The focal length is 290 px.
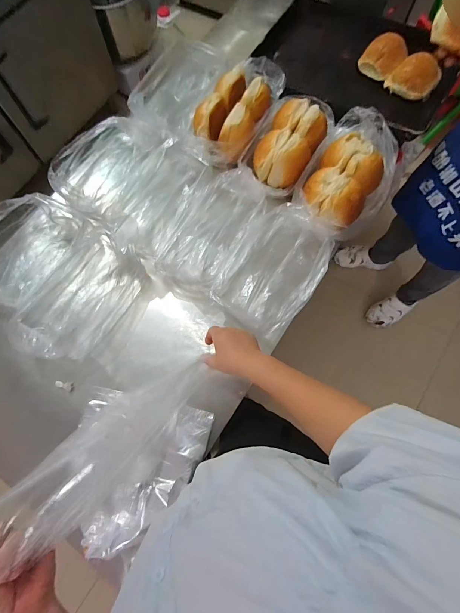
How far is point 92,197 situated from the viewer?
0.86 metres

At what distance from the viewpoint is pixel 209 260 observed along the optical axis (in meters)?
0.81

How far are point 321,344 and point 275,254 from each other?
0.98 meters

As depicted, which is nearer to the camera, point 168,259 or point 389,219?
point 168,259

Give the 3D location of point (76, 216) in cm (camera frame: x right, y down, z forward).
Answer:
(-42.9, -24.9, 80.9)

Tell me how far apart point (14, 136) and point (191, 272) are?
155.1 centimetres

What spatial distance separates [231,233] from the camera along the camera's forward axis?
32.61 inches

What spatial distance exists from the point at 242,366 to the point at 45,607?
38.5 cm

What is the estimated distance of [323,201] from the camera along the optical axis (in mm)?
738

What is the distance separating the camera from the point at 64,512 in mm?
344

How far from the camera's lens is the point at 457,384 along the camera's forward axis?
139.0 centimetres

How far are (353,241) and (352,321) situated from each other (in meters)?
0.42

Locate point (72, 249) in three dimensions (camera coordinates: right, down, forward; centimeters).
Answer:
(-42.2, -15.1, 77.1)

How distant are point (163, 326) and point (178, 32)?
1.99m

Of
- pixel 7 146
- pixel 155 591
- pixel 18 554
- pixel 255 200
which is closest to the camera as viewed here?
pixel 155 591

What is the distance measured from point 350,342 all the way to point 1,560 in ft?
5.11

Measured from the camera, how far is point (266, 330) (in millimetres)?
674

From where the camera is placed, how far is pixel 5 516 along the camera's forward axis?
326 mm

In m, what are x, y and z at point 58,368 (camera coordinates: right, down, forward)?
(-0.427, 0.154, 0.704)

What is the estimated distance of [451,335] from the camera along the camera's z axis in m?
1.46

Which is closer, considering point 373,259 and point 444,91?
point 444,91

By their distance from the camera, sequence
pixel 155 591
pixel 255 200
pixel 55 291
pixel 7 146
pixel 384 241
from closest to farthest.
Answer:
pixel 155 591
pixel 55 291
pixel 255 200
pixel 384 241
pixel 7 146

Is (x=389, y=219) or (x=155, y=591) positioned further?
(x=389, y=219)
